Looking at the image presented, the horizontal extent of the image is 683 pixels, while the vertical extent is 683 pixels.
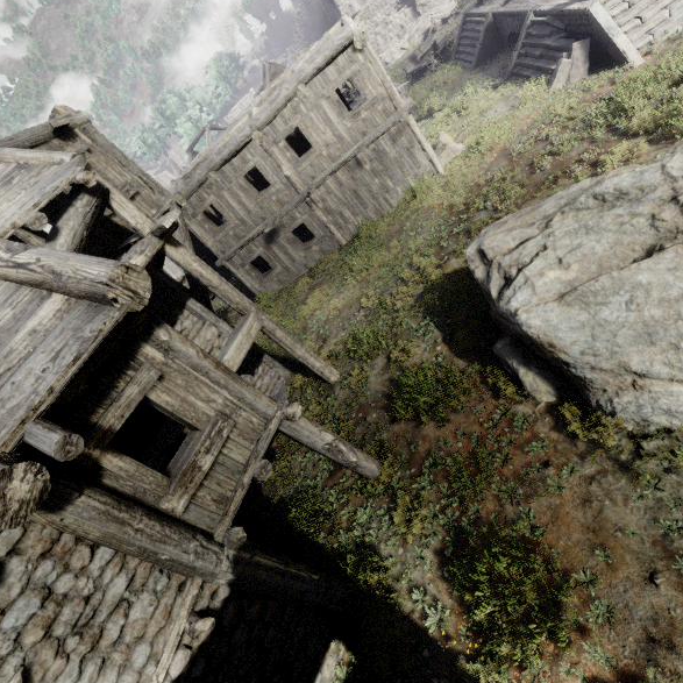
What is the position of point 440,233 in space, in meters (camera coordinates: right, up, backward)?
(3.14, 3.46, -11.98)

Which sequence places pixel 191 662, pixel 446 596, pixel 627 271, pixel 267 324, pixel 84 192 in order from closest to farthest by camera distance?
1. pixel 191 662
2. pixel 627 271
3. pixel 446 596
4. pixel 84 192
5. pixel 267 324

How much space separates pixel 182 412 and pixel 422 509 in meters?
4.57

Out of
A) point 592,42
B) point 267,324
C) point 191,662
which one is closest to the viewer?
point 191,662

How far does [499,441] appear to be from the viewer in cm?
682

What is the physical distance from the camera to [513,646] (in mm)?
5051

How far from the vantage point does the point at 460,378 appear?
25.7ft

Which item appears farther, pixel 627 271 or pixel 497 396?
pixel 497 396

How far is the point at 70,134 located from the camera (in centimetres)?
849

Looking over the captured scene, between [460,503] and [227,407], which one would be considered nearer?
[227,407]

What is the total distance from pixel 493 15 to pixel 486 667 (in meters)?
23.6

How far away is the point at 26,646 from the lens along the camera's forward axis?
11.9ft

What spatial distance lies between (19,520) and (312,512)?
593 centimetres

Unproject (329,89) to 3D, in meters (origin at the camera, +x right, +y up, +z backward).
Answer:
(-0.40, 8.35, -12.23)

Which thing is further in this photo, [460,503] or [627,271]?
[460,503]

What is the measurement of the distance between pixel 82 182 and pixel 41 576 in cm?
582

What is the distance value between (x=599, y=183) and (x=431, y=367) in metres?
4.42

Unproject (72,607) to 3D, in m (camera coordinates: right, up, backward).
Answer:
(-2.88, -2.85, -3.92)

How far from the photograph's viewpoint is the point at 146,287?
14.1 ft

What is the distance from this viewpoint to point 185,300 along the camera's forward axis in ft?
32.7

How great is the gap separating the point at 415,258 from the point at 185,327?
7048mm

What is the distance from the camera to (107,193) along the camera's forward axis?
22.3 feet

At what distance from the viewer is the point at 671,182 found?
5472 millimetres
